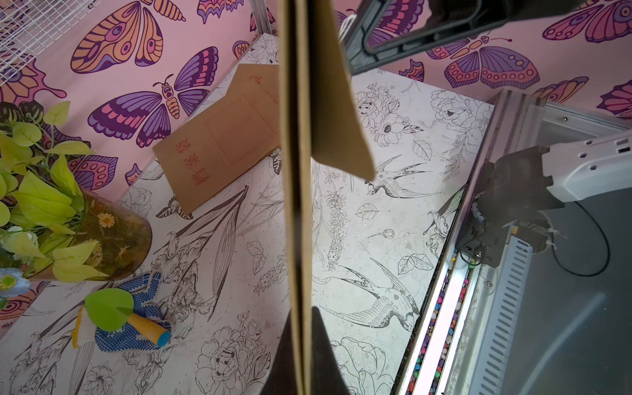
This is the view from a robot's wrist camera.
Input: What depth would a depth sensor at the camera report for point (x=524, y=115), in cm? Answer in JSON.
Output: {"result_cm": 51.0}
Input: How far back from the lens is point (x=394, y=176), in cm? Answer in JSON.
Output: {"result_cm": 50.3}
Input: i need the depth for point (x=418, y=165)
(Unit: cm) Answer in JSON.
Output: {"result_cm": 50.5}
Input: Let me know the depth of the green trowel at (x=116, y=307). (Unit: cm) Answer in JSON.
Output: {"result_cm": 44.9}
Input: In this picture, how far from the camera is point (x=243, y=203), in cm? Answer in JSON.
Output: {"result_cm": 52.0}
